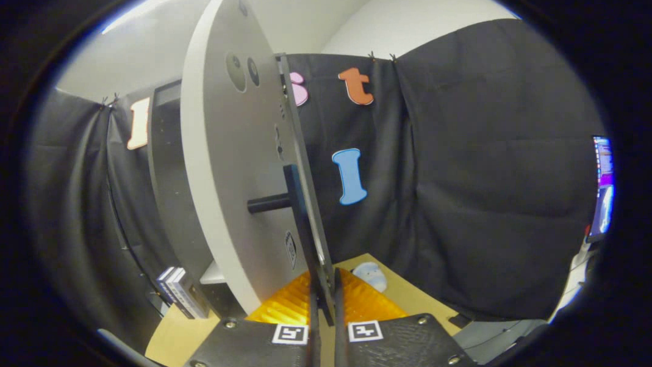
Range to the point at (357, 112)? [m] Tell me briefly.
The range from the camera to the point at (357, 112) is 1.029 meters.
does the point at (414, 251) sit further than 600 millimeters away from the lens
Yes.
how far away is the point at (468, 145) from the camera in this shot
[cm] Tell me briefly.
The point at (468, 145) is at a depth of 81.5 centimeters.
